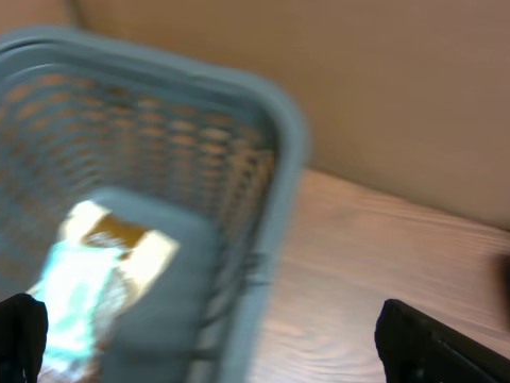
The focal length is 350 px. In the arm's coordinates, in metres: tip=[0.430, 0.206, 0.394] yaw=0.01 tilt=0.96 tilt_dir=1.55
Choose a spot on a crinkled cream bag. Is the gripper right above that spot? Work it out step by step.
Crinkled cream bag: at (111, 250)
Where the gripper would land: (191, 365)
Error right in the picture: about -0.108 m
Error up in the picture: about 0.132 m
Picture right, in the arm's axes = (cos(yaw), sin(yaw)) = (cos(0.01), sin(0.01)) = (1.000, 0.010)
Picture up, in the arm's axes = (-sin(yaw), cos(yaw)) = (-0.010, 1.000)
Move = error right * picture right + error up * picture up = -0.108 * (1.000, 0.010) + 0.132 * (-0.010, 1.000) = (-0.109, 0.131) m
Target = tip + move = (0.430, 0.206) + (-0.109, 0.131) = (0.321, 0.337) m
Distance to move = sqrt((-0.109)^2 + 0.131^2) = 0.170 m
Lined up (within 0.02 m)? 0.170 >= 0.02, so no
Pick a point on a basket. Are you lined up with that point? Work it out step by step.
Basket: at (77, 116)
Where the gripper would land: (191, 365)
Error right in the picture: about -0.139 m
Error up in the picture: about 0.246 m
Picture right, in the arm's axes = (cos(yaw), sin(yaw)) = (cos(0.01), sin(0.01)) = (1.000, 0.010)
Picture up, in the arm's axes = (-sin(yaw), cos(yaw)) = (-0.010, 1.000)
Move = error right * picture right + error up * picture up = -0.139 * (1.000, 0.010) + 0.246 * (-0.010, 1.000) = (-0.141, 0.245) m
Target = tip + move = (0.430, 0.206) + (-0.141, 0.245) = (0.289, 0.451) m
Distance to move = sqrt((-0.141)^2 + 0.245^2) = 0.283 m
Lined up (within 0.02 m)? 0.283 >= 0.02, so no
